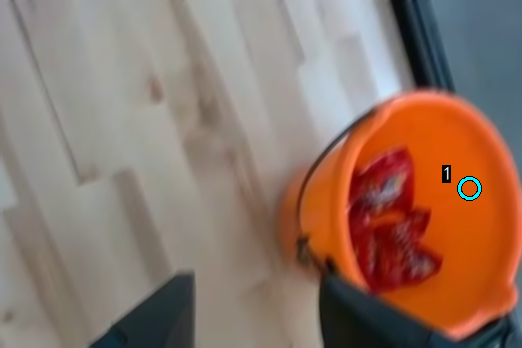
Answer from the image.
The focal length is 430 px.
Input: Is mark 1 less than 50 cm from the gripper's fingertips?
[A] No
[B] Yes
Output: B
